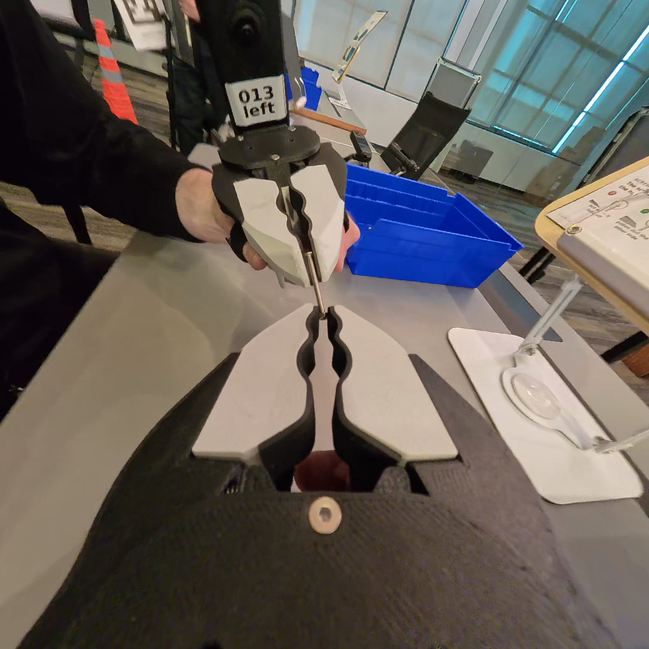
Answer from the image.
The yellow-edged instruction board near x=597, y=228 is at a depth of 288 millimeters.
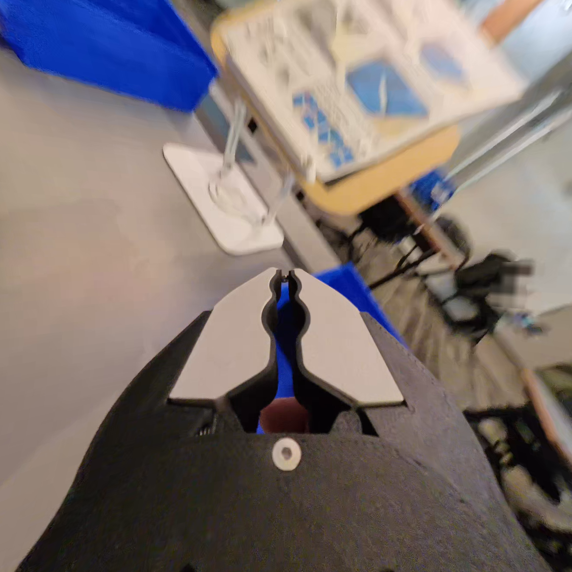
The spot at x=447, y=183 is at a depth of 2087 millimeters.
